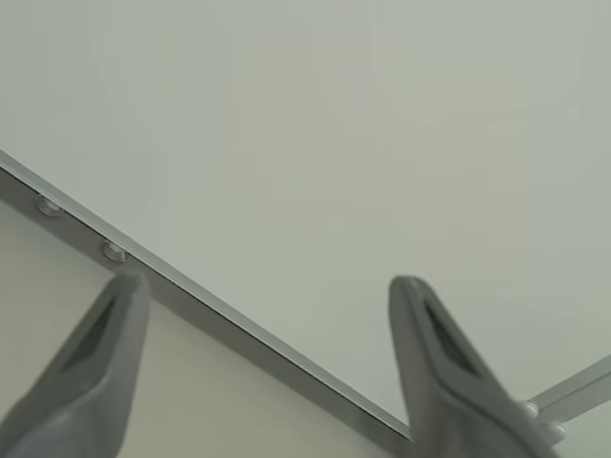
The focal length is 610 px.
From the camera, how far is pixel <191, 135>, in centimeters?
Roughly 63.3cm from the viewpoint.
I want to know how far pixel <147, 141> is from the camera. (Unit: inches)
Depth: 25.1in.
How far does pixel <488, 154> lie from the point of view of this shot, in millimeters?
Somewhere near 641mm.
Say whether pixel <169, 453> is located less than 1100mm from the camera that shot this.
yes
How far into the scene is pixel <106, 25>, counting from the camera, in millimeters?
Approximately 571mm.
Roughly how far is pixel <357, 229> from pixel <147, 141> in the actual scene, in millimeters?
About 253mm, straight-line.
